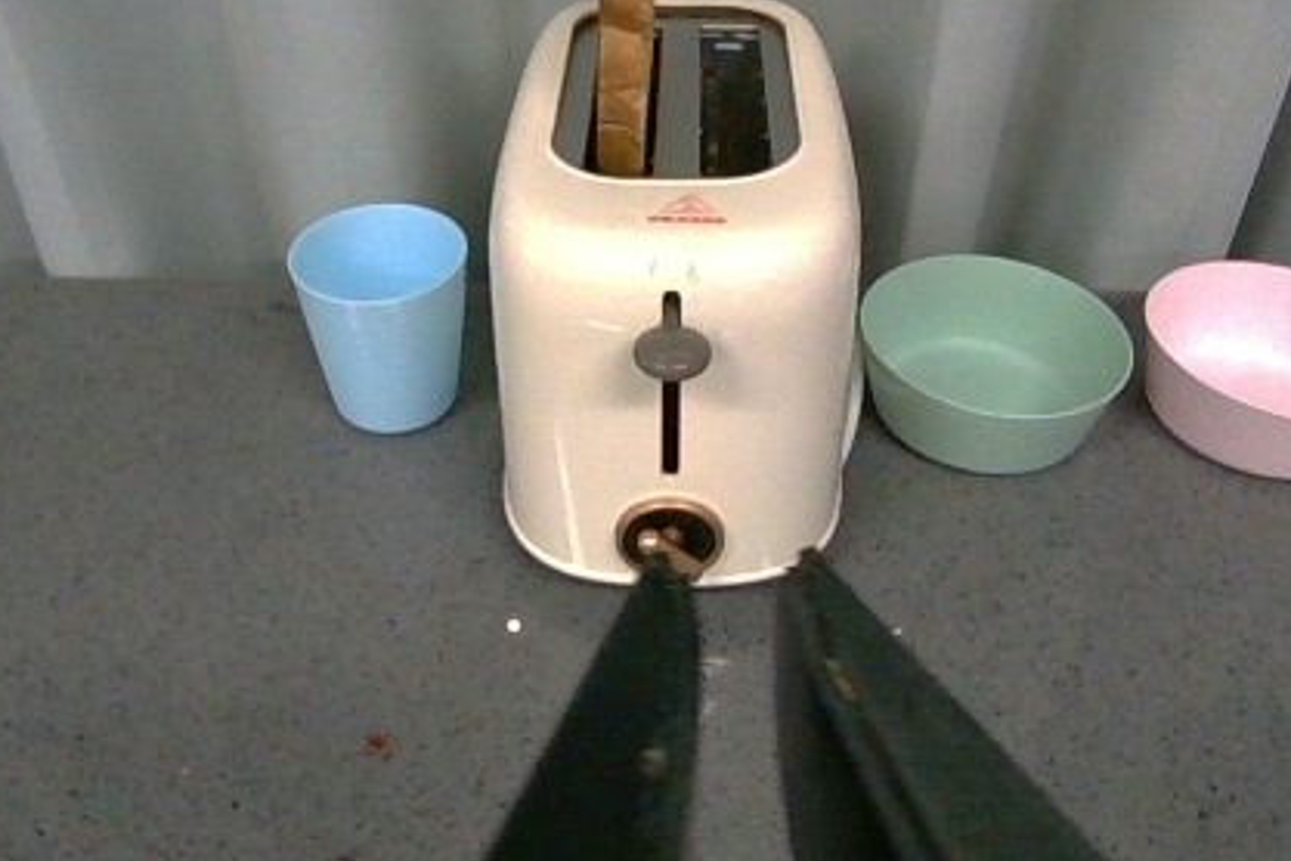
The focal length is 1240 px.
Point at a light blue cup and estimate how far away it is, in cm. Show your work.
Pixel: (379, 270)
Endpoints: (377, 205), (377, 432)
Size in the image = 432 - 205 = 227 px
True size ≈ 10.5 cm
Distance = focal length · true size / size in the image = 1240 · 10.5 / 227 = 57.4 cm
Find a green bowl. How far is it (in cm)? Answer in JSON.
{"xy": [998, 360], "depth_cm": 60.6}
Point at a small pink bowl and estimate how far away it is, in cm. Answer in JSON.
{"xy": [1280, 376], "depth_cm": 58.9}
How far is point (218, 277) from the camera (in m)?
0.683
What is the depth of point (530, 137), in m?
0.449
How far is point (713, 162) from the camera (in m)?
0.452
